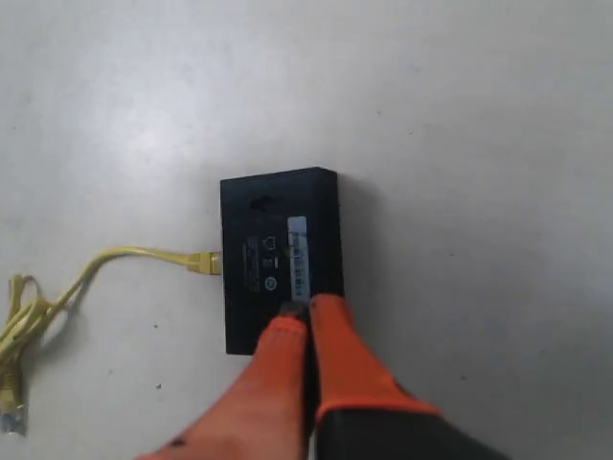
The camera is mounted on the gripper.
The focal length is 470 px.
- Distance of the surface at 195,253 from the lens? Reply in plain English.
- The camera sees the surface at 195,253 at a depth of 27.1 centimetres.
- box visible?
- yes
- in the picture how much farther away the surface at 378,107 is than the surface at 586,216
Reply in plain English.
- Depth-wise, the surface at 378,107 exceeds the surface at 586,216 by 4.2 centimetres.
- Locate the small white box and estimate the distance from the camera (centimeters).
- This photo doesn't show any small white box.
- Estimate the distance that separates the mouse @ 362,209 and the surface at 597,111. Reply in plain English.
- This image doesn't seem to have a mouse in it.
